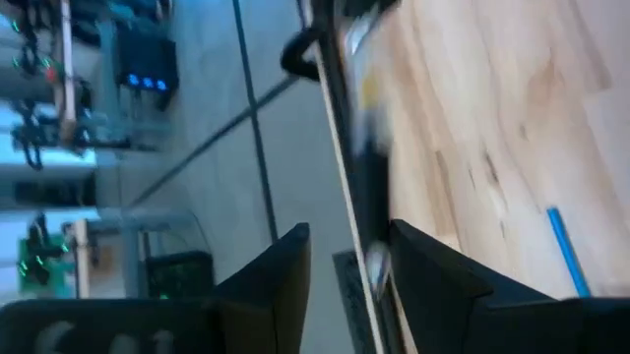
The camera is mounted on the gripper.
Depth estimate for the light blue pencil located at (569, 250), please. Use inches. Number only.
10.4

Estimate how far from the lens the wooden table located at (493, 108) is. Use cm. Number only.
30.6

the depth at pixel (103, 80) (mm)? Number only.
3121

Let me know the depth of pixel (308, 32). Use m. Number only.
0.444

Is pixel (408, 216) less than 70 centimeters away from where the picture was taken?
yes

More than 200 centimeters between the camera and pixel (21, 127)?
yes

